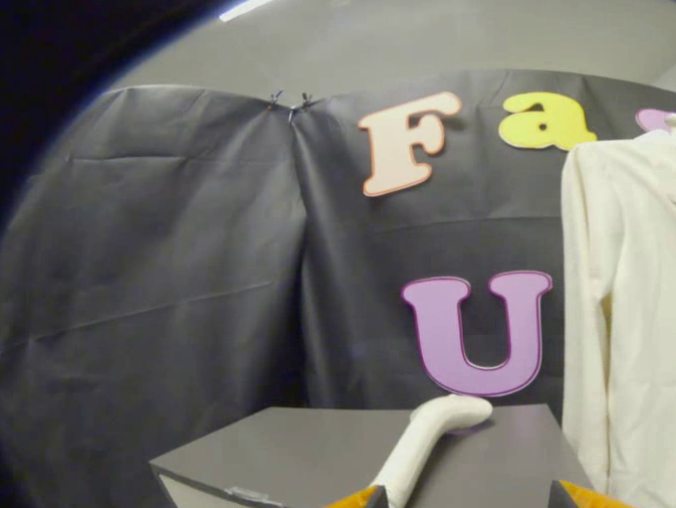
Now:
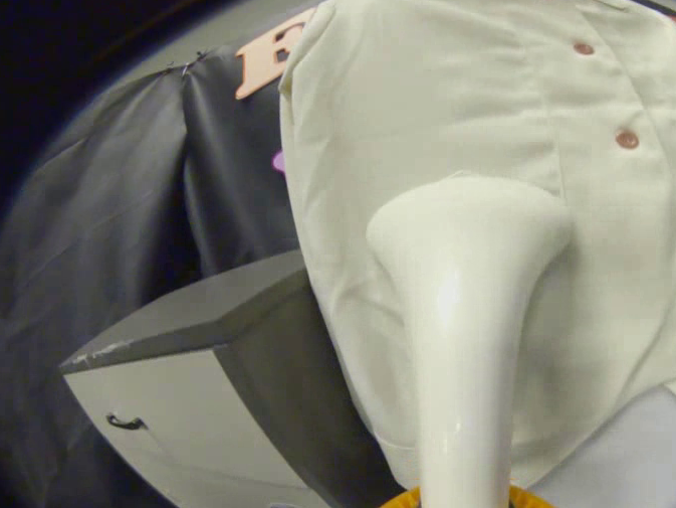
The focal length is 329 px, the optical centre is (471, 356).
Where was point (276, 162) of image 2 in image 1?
[408, 293]
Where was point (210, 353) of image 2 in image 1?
out of view
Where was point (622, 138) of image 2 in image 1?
out of view
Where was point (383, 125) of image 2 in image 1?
out of view
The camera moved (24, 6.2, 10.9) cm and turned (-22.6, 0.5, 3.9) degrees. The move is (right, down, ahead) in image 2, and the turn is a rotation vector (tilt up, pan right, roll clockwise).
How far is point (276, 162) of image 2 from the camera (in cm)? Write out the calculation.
In image 1: (408, 293)
Lens distortion: too large to triangulate
Depth by eye ~ 47.6 cm
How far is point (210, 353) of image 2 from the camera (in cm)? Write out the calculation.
In image 1: out of view, so can't triangulate
Depth by eye ~ 14.4 cm
